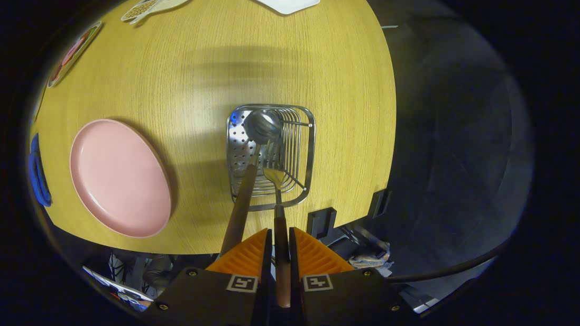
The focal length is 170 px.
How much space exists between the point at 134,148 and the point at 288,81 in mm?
247

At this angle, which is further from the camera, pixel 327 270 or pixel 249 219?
pixel 249 219

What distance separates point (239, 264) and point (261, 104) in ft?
0.69

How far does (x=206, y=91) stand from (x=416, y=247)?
990 millimetres

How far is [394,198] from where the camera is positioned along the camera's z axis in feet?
2.22

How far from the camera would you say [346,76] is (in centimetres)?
26.2

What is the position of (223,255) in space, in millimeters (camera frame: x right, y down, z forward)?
(-40, 66, 87)

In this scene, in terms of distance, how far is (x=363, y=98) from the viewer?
28.7 cm

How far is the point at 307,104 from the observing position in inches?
9.91

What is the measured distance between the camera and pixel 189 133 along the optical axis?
201 mm

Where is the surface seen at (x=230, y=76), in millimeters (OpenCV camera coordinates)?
(-79, -136, 199)

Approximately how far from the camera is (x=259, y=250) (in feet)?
0.33

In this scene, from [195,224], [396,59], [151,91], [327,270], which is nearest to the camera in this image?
[327,270]

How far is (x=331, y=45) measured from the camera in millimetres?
232

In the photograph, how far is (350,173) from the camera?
324 mm

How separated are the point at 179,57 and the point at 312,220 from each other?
1.245 ft

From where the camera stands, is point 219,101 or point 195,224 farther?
point 195,224

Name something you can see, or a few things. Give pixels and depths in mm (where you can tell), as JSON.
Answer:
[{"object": "tabletop", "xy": [204, 72], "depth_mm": 184}, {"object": "wire cutlery holder", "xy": [305, 146]}, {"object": "spoon", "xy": [257, 140], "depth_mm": 228}, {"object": "white square coaster", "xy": [305, 0]}, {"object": "pink plate", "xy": [120, 177]}, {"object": "fork", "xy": [278, 198]}]
